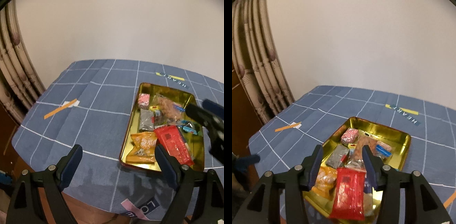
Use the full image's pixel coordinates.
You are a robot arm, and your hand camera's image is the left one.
<question>Estimate how far from the lens the tablecloth @ 84,121 is.
A) 15.8 centimeters
B) 28.8 centimeters</question>
<answer>B</answer>
<question>Which of the orange packet @ 143,146 or the grey-black packet @ 146,119 is the shorter distance from the camera?
A) the orange packet
B) the grey-black packet</question>
<answer>A</answer>
<question>Camera distance of the red packet @ 174,143?
A) 34.8 centimeters
B) 18.6 centimeters</question>
<answer>B</answer>
<question>is the pink patterned sweet @ 143,101 closer than 42 centimeters to the camera
A) Yes
B) No</question>
<answer>A</answer>
<question>Taking depth into account, what's the distance between the red packet @ 174,143 and the gold metal tray @ 171,91?
A) 24.0 centimeters
B) 35.3 centimeters
C) 11.1 centimeters
D) 16.3 centimeters</question>
<answer>D</answer>
<question>how far away is pixel 208,139 from the camera in this shot
A) 20.0 centimeters
B) 6.9 centimeters
C) 11.7 centimeters</question>
<answer>A</answer>
